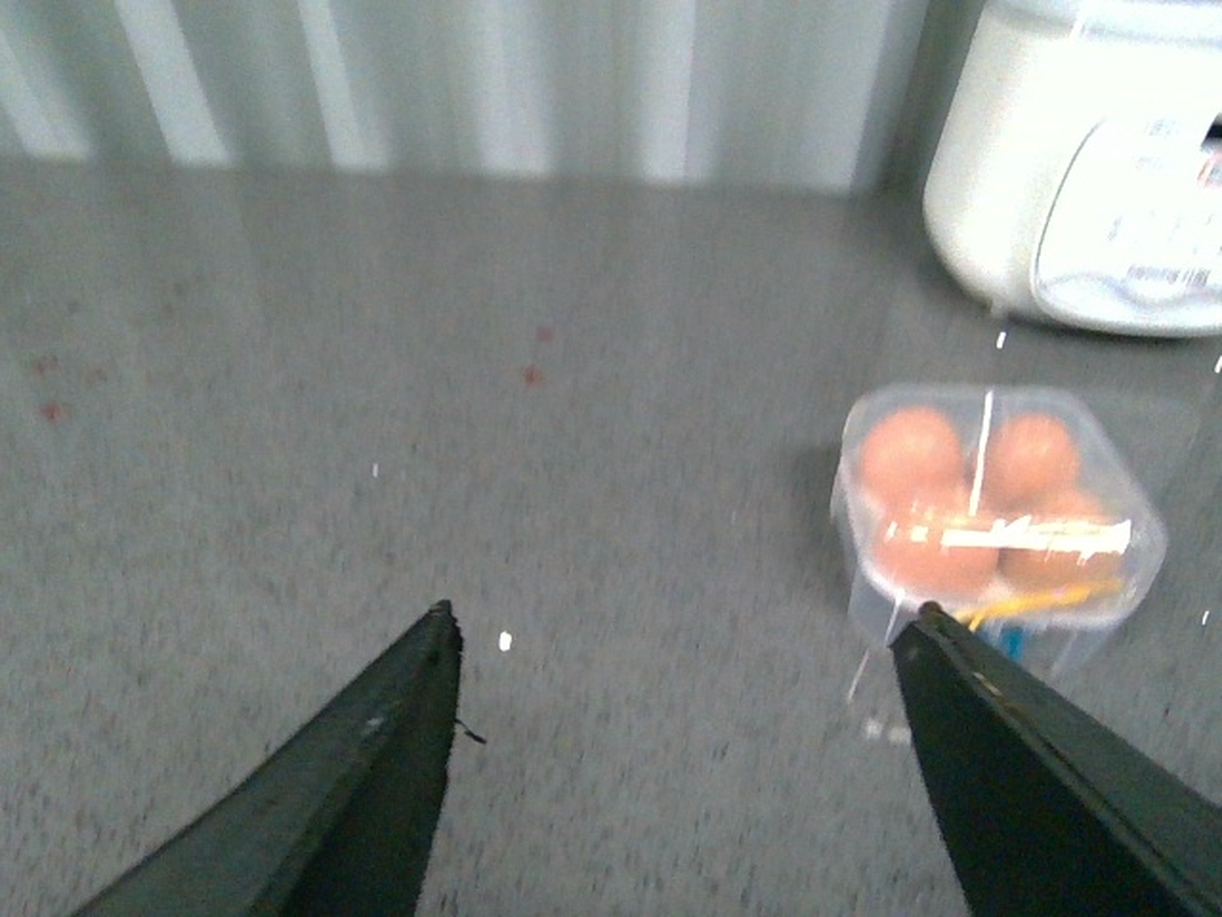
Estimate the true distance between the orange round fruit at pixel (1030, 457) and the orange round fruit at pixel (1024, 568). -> 52 mm.
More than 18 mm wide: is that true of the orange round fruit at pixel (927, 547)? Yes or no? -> Yes.
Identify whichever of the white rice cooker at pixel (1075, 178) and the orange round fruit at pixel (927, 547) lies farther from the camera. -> The white rice cooker.
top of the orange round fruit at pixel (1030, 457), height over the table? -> 59 mm.
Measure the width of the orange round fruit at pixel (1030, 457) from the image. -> 39 mm.
